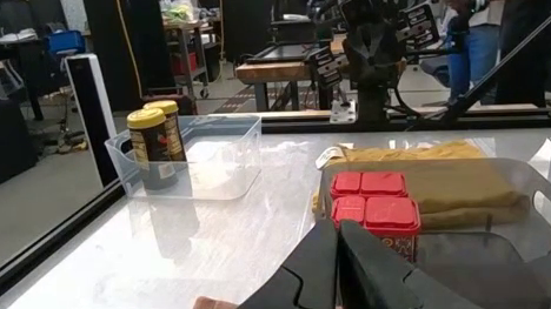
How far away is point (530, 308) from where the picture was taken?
268 millimetres

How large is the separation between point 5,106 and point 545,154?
3833 millimetres

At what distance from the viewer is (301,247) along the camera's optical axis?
0.08 m

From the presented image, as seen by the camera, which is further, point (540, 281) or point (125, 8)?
point (125, 8)

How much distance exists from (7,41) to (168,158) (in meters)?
4.07

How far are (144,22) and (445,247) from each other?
401.5 cm

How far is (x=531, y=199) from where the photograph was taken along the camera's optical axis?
32.2 centimetres

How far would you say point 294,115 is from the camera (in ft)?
2.75

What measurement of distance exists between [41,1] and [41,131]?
138.0 centimetres

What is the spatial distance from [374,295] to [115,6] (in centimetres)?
435.0

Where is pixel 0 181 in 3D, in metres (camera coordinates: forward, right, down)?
(3.228, -2.218, 0.224)

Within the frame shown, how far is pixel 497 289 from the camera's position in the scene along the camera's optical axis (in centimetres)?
26.2

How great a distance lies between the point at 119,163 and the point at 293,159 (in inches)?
10.31

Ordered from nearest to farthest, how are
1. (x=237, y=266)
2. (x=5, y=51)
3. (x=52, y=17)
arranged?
(x=237, y=266) → (x=5, y=51) → (x=52, y=17)

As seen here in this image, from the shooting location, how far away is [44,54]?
4.09 metres

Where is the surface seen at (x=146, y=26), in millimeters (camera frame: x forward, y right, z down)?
(3864, -1245, -1245)

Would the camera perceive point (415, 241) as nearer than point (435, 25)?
Yes

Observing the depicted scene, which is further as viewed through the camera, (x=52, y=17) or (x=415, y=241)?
(x=52, y=17)

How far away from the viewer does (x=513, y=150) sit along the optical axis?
0.58 metres

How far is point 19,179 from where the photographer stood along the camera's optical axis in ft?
10.82

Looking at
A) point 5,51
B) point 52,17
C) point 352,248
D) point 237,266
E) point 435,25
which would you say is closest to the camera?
point 352,248

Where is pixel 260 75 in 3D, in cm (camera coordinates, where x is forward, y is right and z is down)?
(185.4, -6.6, -37.5)

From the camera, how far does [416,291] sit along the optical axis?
0.06 meters
